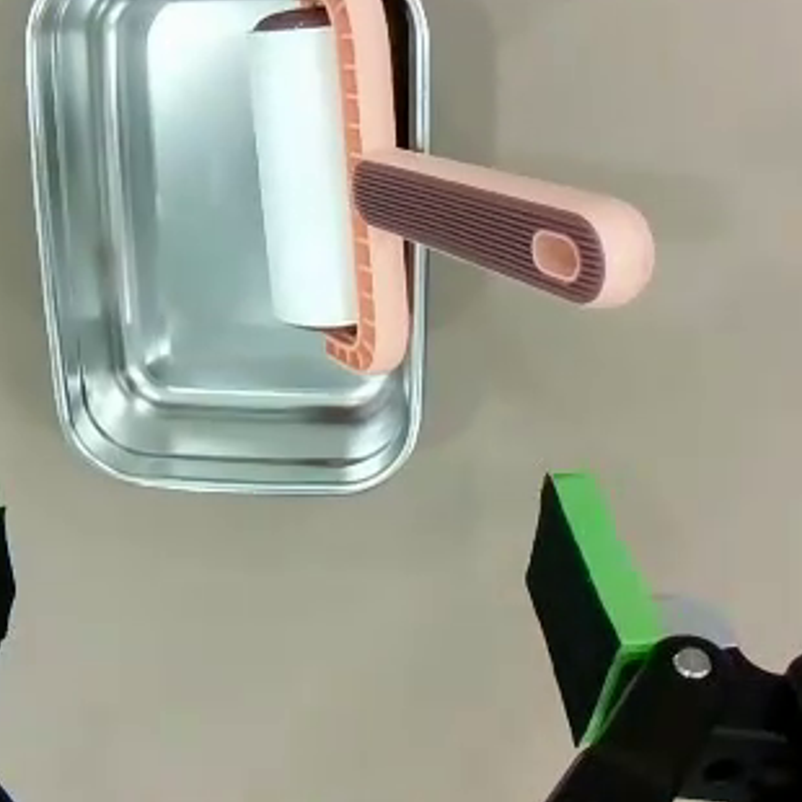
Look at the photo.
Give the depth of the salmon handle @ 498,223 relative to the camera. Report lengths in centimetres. 22.0 cm.
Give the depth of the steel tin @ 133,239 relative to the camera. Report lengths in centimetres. 35.7 cm.
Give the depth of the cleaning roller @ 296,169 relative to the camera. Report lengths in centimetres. 30.2 cm.
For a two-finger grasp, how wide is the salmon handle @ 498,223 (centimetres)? 2.4 cm.
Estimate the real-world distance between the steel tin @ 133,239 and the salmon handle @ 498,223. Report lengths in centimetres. 17.5 cm.
